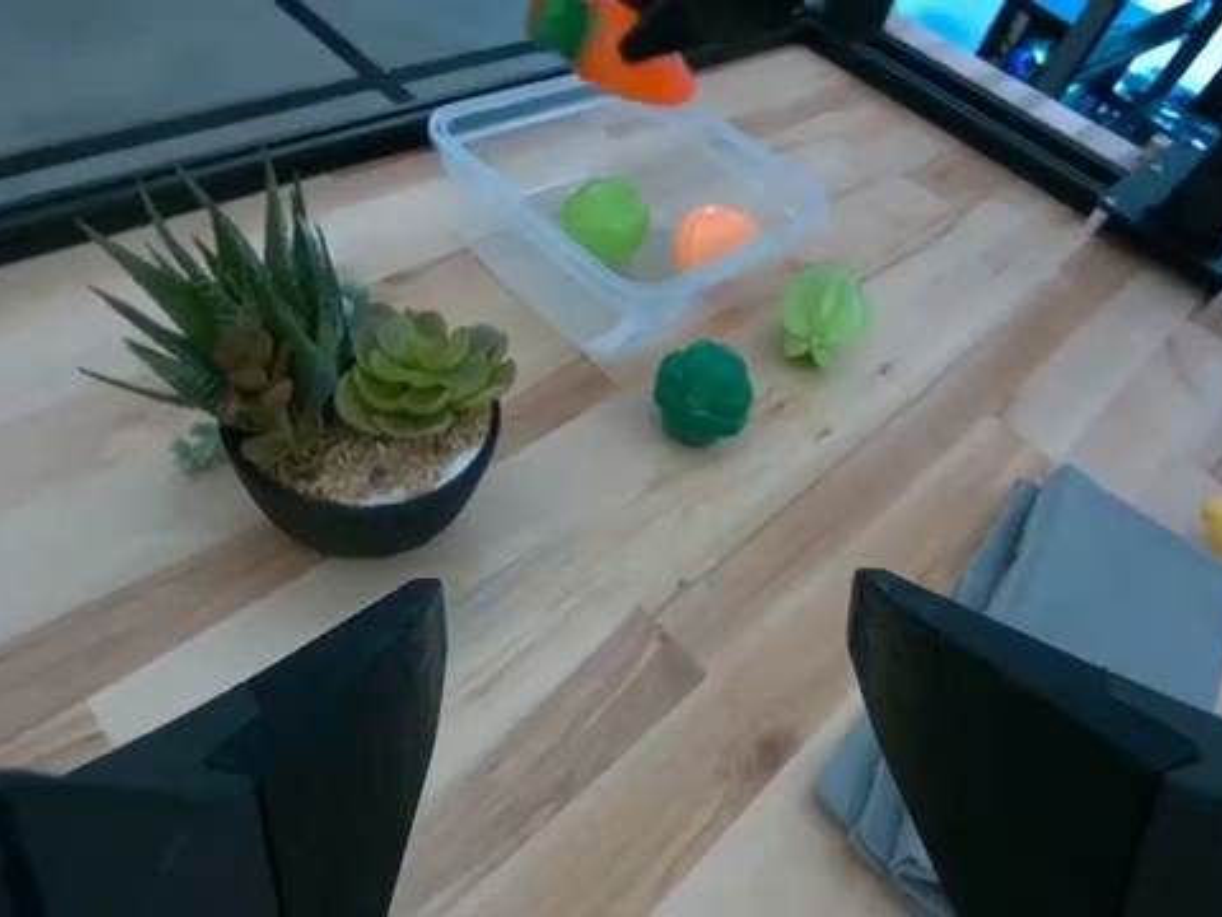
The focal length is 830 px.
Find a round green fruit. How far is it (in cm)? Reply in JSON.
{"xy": [602, 215], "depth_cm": 45.0}
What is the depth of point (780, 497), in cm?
39.9
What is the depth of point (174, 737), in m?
0.065
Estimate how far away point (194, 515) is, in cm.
32.9
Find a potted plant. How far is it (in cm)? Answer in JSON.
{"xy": [347, 390], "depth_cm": 28.7}
